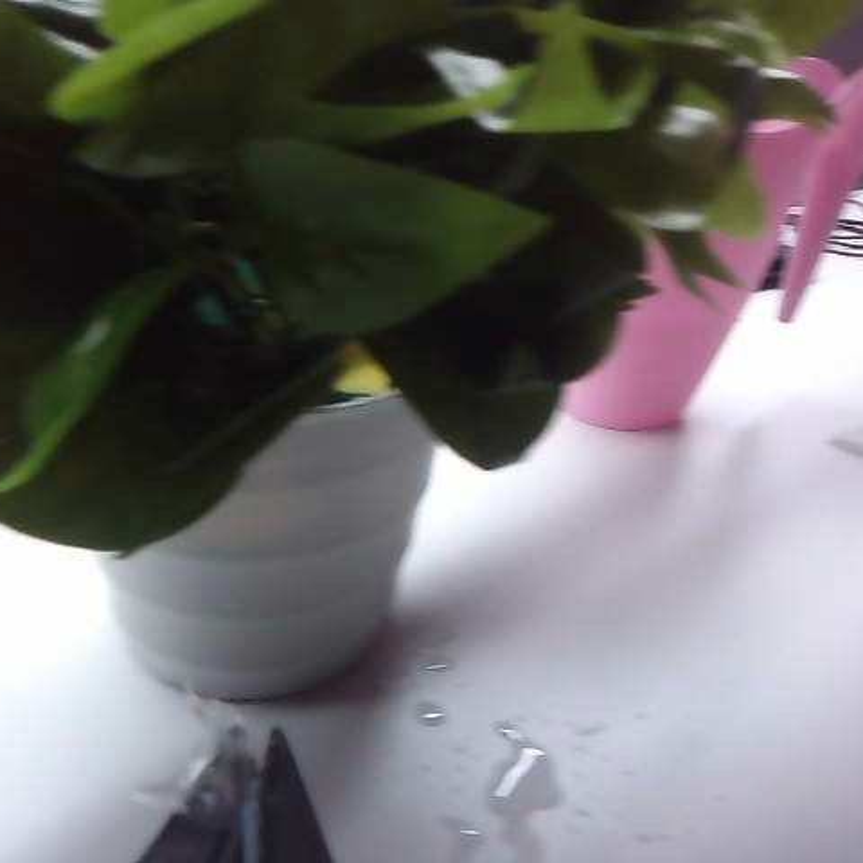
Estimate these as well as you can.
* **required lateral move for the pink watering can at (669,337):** Right
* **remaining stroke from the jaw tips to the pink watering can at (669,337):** 38 centimetres
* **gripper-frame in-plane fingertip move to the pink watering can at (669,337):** 20 centimetres to the right; 10 centimetres down
